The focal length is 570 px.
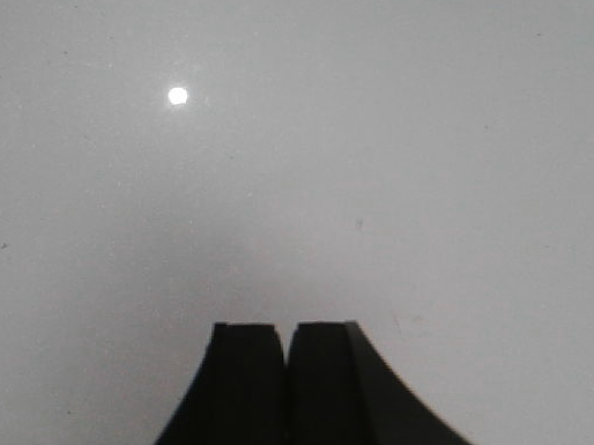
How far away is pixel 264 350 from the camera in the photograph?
10.2 cm

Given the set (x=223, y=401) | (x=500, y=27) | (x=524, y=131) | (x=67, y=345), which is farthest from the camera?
(x=500, y=27)

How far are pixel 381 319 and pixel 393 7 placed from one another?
216 millimetres

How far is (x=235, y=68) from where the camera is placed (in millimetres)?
366

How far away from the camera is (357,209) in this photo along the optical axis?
337mm

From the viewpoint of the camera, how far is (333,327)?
0.362 ft

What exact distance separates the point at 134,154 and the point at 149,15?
4.06 inches

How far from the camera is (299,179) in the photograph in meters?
0.341

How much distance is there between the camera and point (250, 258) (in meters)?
0.322

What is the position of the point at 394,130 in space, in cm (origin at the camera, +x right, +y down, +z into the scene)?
(6.1, -5.8, 35.9)

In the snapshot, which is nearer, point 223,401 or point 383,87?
point 223,401

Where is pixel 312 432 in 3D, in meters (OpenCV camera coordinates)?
(0.002, 0.031, 0.084)

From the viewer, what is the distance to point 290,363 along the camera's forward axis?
10.1cm

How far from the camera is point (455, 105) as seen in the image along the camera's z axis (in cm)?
36.8

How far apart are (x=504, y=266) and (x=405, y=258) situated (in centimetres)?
5.7

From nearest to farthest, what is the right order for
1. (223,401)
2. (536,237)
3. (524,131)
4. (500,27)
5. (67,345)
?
(223,401) < (67,345) < (536,237) < (524,131) < (500,27)

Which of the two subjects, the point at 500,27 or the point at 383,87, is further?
the point at 500,27

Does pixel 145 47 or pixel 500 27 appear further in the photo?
pixel 500 27

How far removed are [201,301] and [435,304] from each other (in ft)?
0.425

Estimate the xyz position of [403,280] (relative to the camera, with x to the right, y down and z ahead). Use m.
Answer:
(0.060, 0.033, 0.324)

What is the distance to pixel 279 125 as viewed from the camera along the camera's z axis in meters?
0.353

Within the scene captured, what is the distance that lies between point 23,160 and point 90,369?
131 mm

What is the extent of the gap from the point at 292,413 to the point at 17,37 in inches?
14.10
